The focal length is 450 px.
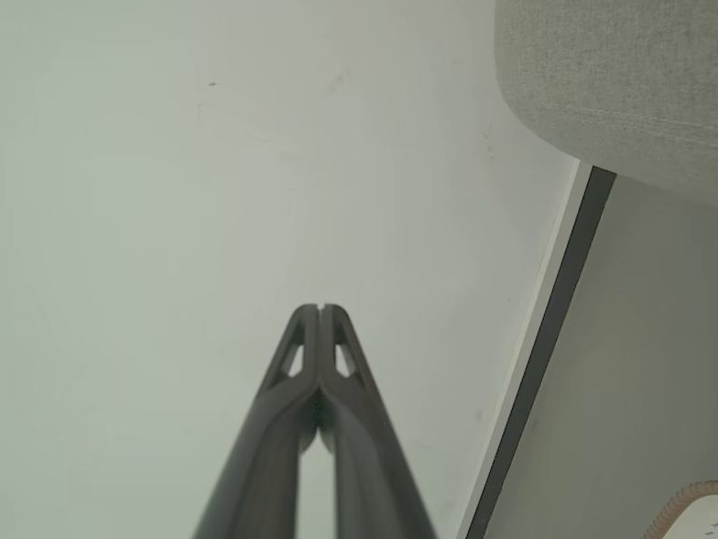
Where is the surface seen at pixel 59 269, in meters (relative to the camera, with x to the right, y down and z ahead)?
(-0.450, -0.002, 0.634)

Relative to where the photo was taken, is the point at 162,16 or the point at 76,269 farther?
the point at 76,269

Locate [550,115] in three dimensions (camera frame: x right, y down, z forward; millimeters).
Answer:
(131, -106, 320)

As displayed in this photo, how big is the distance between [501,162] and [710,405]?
398 mm

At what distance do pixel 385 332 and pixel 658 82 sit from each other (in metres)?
0.572

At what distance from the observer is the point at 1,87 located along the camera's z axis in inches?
21.24

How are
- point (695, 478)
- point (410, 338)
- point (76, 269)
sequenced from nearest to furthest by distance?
point (695, 478), point (76, 269), point (410, 338)

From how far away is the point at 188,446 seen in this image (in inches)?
30.74

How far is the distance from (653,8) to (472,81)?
0.438m

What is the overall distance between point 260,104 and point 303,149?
8.0 centimetres

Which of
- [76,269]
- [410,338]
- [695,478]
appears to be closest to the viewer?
[695,478]

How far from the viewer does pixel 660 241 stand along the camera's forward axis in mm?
619

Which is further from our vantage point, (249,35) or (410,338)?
(410,338)

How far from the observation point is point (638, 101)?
232 mm

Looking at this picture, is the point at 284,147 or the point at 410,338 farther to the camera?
the point at 410,338

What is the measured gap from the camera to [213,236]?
649 mm

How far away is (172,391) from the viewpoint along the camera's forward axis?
73.6cm

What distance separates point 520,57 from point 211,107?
405mm

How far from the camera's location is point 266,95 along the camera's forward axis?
0.590 metres

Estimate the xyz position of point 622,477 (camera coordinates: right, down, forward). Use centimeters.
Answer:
(37.5, 29.6, 64.1)

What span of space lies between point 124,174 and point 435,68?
1.463ft

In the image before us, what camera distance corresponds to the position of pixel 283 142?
614 mm

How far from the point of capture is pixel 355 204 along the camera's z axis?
660 mm
